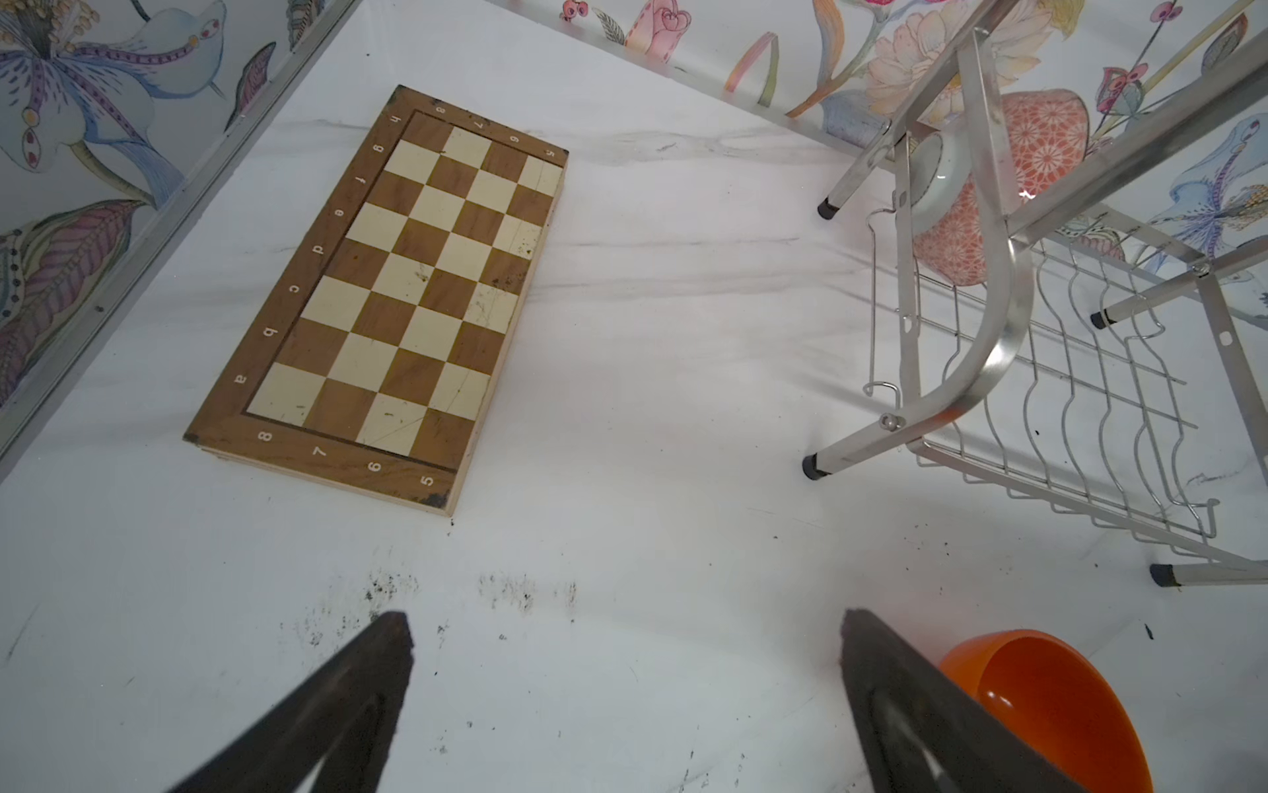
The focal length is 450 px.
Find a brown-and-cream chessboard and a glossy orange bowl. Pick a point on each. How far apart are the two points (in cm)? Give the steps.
Brown-and-cream chessboard: at (350, 398), depth ≈ 22.6 cm
Glossy orange bowl: at (1023, 673), depth ≈ 26.3 cm
Difference across the image ≈ 40.6 cm
Depth difference = 26.3 - 22.6 = 3.7 cm
Straight-line distance = sqrt(difference across the image^2 + depth difference^2) = sqrt(40.6^2 + 3.7^2) = 40.8 cm
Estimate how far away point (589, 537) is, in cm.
25.9
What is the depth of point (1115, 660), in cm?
31.5
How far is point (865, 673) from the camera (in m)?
0.089
